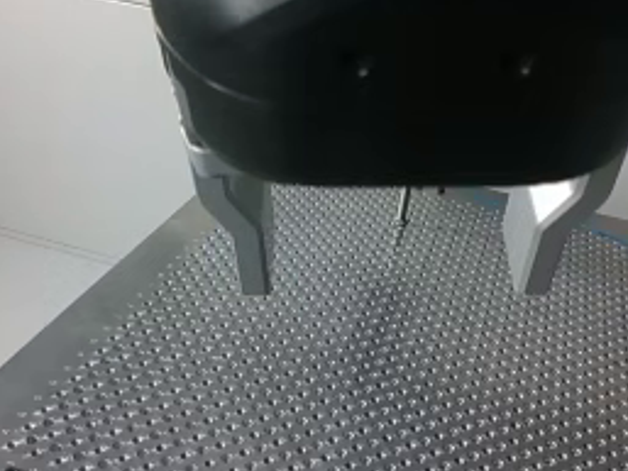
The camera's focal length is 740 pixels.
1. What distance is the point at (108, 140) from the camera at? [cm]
about 177.1cm
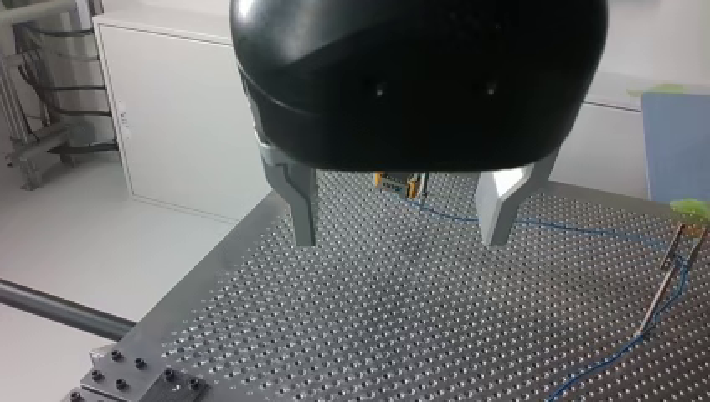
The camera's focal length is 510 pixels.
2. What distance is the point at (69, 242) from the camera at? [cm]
about 184.5cm
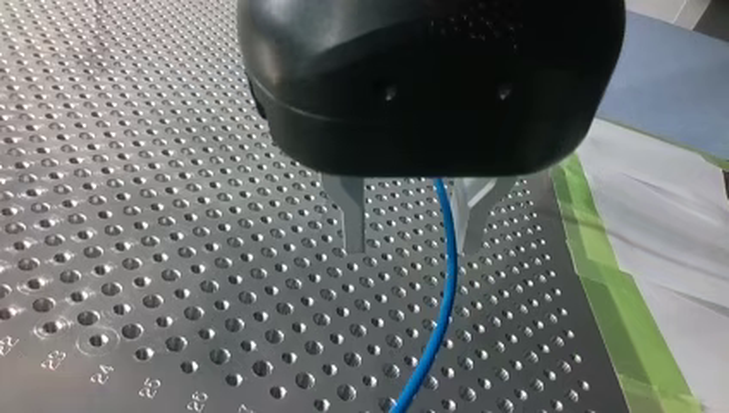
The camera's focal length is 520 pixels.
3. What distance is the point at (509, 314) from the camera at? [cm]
about 32.4cm
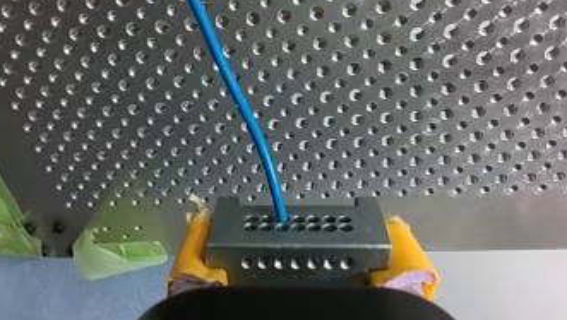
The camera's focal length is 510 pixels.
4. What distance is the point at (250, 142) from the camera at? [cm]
about 38.4cm
